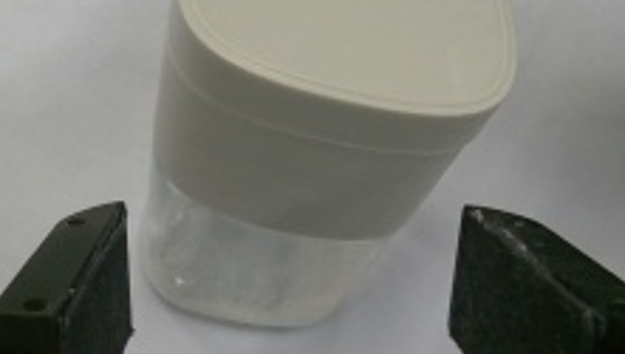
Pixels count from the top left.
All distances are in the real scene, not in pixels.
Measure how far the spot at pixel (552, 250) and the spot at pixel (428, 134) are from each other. 2.2 in
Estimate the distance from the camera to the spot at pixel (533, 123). About 12.0 in from the camera.
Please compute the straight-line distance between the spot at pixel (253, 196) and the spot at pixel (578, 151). Around 7.5 in, point to point.
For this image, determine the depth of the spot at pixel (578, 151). Its depth is about 11.9 in.
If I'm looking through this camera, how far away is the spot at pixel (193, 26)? Roughly 5.4 in.
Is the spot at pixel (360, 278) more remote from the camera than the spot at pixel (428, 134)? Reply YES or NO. YES
